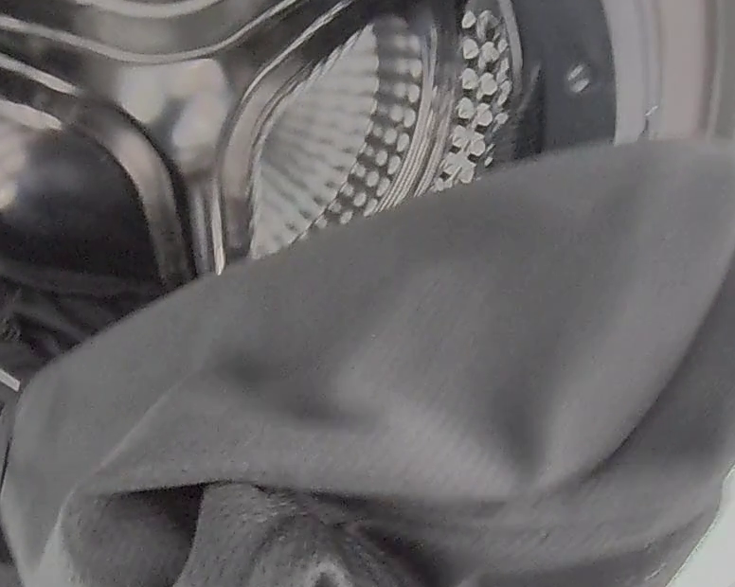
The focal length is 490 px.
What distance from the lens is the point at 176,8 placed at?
0.325m

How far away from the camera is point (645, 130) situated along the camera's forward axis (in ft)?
0.618

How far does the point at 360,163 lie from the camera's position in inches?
18.88

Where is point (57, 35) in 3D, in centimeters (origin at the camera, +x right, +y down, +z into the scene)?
(-22.1, -19.7, 29.8)

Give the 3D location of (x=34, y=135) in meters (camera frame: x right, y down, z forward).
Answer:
(-0.259, -0.132, 0.329)

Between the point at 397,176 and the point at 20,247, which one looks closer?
the point at 20,247

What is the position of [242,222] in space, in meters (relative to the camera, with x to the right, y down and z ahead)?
(-0.116, -0.067, 0.448)

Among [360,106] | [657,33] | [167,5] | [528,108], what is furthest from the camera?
[360,106]

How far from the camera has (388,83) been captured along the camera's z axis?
1.476 ft

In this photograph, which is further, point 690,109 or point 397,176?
point 397,176

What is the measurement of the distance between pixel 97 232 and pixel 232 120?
0.503 feet

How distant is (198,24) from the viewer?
335mm

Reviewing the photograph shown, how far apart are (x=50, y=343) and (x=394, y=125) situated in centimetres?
35.8

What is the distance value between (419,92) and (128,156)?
0.880 ft

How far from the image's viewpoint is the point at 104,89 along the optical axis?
0.329m

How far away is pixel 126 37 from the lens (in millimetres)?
317

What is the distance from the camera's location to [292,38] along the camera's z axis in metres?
0.376

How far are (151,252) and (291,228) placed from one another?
14.0cm

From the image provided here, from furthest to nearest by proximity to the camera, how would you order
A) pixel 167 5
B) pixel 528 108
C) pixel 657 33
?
pixel 167 5 → pixel 528 108 → pixel 657 33

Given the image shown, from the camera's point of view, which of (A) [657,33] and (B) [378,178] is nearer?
(A) [657,33]

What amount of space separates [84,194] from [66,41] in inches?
4.97

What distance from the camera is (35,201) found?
0.354m

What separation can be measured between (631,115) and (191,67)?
0.306 metres
